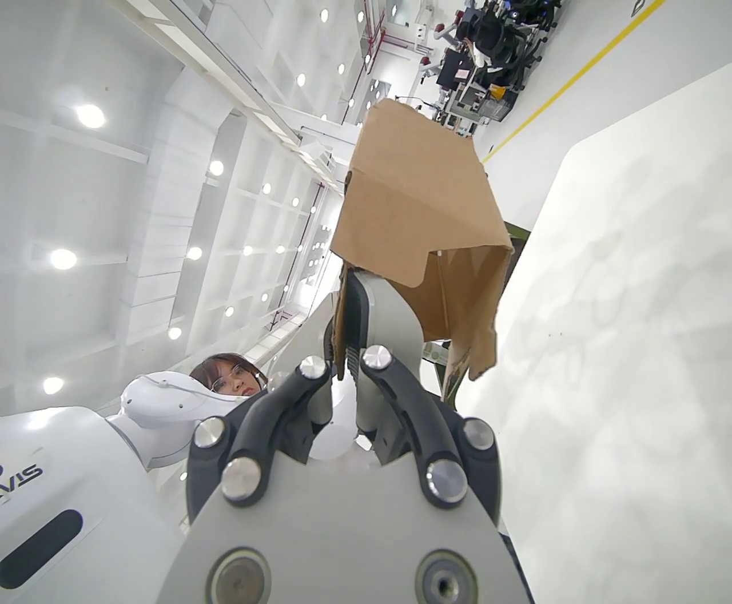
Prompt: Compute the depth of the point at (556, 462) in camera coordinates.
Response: 29.5 cm.

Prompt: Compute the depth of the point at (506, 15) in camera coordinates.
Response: 248.6 cm.

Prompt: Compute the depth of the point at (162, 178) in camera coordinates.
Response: 352.9 cm.

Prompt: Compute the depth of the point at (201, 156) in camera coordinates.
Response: 390.3 cm.

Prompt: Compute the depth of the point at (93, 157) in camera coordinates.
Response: 290.1 cm.

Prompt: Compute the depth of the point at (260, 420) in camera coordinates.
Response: 6.8 cm.

